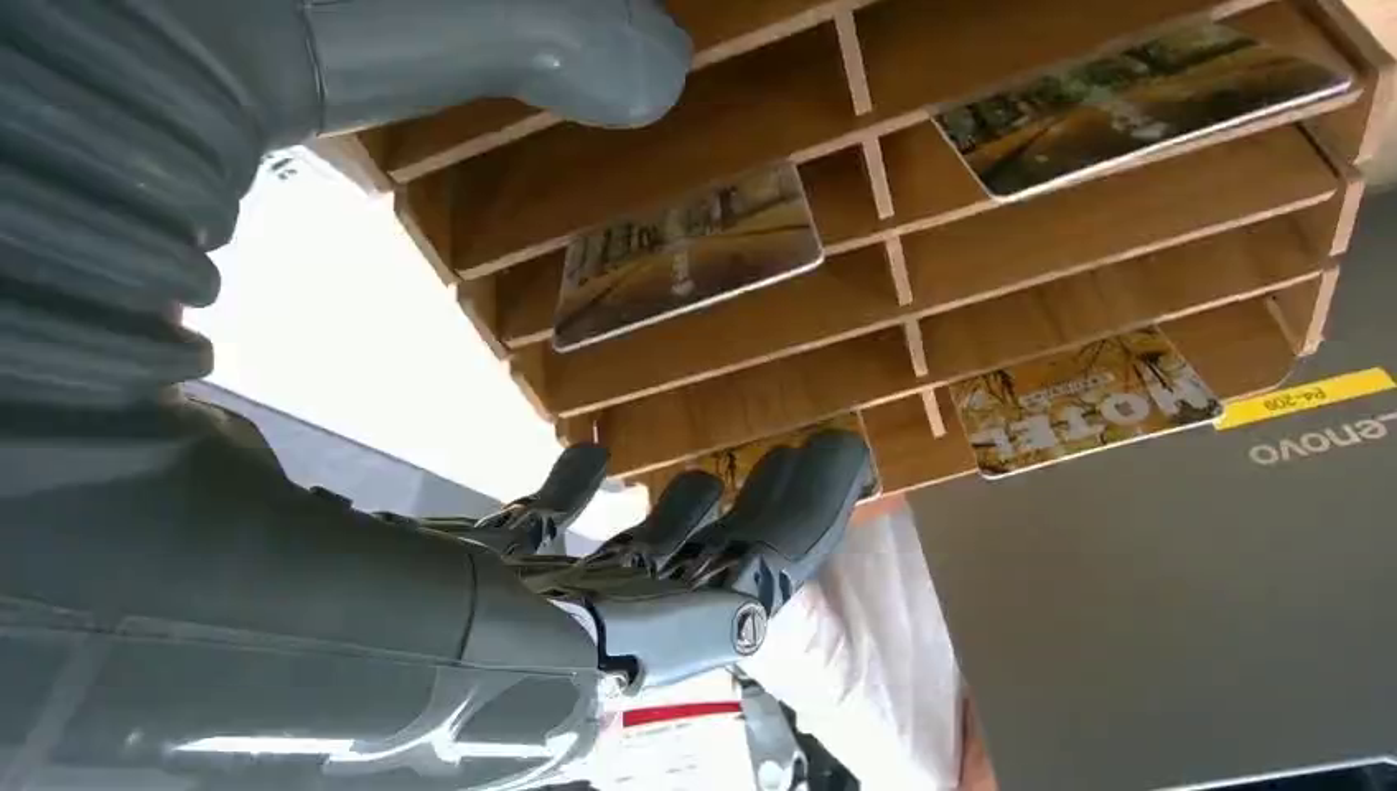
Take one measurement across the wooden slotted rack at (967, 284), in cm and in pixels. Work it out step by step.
Physical size ≈ 21.7 cm
Edge pixels: (420, 246), (1345, 246)
Size in the image = 1345 − 420 = 925 px
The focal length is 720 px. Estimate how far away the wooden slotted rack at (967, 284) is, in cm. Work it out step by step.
Distance from the camera = focal length × physical size ÷ size in the image = 720 × 21.7 ÷ 925 = 16.9 cm
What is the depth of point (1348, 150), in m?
0.157
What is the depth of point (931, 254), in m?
0.182
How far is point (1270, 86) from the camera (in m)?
0.114
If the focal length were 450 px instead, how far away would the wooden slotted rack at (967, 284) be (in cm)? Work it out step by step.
Distance from the camera = focal length × physical size ÷ size in the image = 450 × 21.7 ÷ 925 = 10.6 cm
